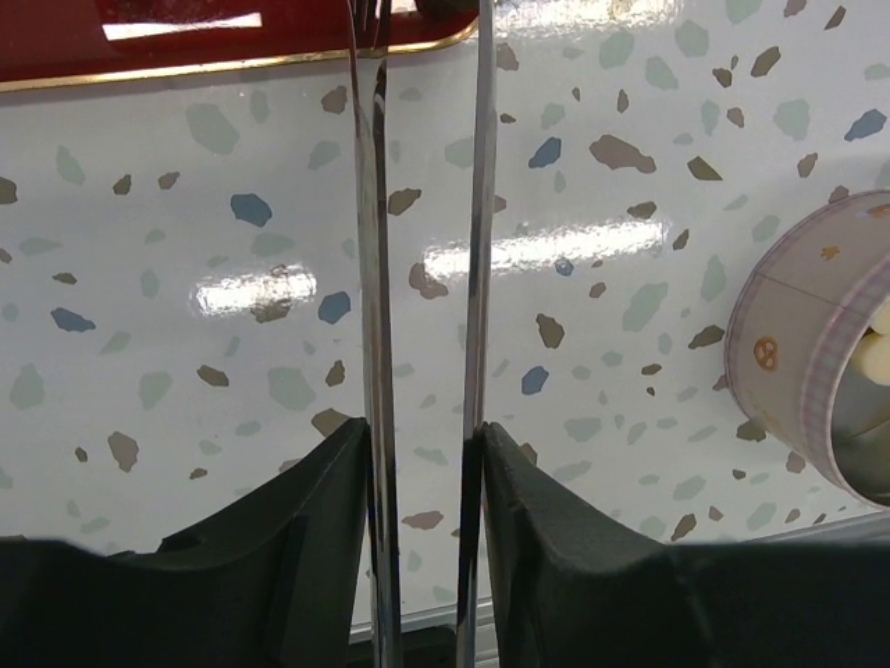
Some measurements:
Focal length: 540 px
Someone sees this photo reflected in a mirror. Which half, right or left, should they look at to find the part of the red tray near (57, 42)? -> right
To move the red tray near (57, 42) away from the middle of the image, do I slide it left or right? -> left
